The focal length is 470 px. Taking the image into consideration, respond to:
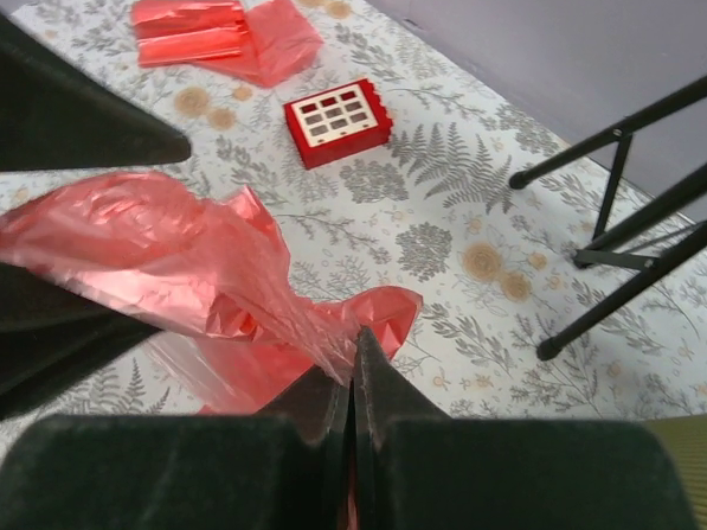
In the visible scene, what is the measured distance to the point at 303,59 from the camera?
52.8 centimetres

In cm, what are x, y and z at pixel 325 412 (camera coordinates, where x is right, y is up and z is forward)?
(-0.5, -2.6, 8.1)

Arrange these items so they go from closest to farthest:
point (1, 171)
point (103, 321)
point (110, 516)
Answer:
point (110, 516) < point (103, 321) < point (1, 171)

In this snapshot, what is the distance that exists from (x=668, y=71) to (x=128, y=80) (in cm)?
54.7

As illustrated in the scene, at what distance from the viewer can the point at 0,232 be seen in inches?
4.98

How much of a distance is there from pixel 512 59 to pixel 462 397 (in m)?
0.364

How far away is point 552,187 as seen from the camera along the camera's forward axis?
501 mm

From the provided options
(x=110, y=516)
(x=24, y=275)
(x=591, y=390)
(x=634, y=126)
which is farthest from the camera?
(x=591, y=390)

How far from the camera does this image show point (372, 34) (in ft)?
1.830

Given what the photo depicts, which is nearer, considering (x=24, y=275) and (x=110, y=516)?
(x=110, y=516)

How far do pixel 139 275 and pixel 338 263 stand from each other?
13.47 inches

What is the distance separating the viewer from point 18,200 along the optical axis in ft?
1.553

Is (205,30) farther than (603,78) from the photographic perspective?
Yes

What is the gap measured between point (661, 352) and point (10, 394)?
51.2cm

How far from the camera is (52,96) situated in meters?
0.157

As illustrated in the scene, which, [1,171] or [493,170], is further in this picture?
[493,170]

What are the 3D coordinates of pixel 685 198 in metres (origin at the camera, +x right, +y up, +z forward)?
(0.233, 0.047, 0.323)

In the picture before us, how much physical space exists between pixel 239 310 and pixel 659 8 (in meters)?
0.440

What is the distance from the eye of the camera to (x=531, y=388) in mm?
432

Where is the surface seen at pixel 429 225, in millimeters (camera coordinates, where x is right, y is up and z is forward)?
(78, 40, 481)

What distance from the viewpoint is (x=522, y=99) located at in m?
0.530

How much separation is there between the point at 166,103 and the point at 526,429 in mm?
564

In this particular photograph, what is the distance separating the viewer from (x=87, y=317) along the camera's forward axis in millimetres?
127
